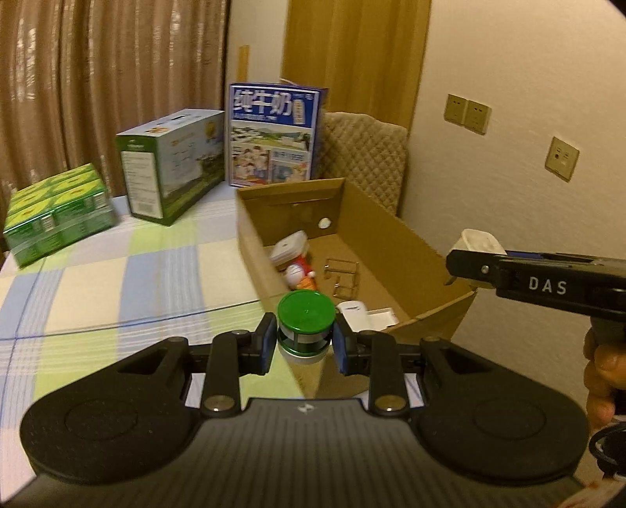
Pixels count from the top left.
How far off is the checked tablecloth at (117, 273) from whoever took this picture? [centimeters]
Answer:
Close to 45.5 centimeters.
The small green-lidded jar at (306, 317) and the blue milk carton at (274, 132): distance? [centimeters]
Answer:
Best guess: 60.8 centimeters.
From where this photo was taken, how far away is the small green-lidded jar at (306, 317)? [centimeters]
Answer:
Maybe 13.9 centimeters.
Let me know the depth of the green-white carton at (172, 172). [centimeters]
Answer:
The green-white carton at (172, 172) sits about 55.3 centimeters away.
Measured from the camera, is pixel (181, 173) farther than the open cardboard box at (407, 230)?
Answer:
Yes.
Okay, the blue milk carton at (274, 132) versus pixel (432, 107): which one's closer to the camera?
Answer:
The blue milk carton at (274, 132) is the nearer one.
